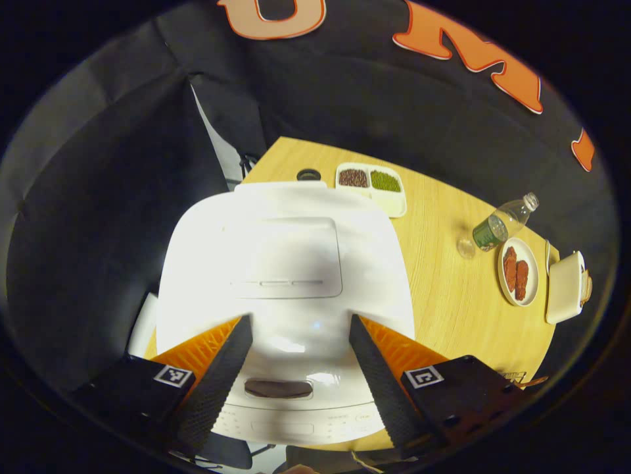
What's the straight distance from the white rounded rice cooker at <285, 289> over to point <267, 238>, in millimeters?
That's roughly 54 mm.

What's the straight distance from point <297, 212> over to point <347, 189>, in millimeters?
That's roughly 272 mm.

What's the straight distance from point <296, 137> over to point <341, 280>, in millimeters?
That's roughly 618 mm.

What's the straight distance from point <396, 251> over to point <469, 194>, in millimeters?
That's roughly 494 mm.

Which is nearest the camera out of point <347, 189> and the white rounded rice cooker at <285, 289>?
The white rounded rice cooker at <285, 289> is closer.

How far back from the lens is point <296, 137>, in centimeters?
It's roughly 61.9 cm from the lens.

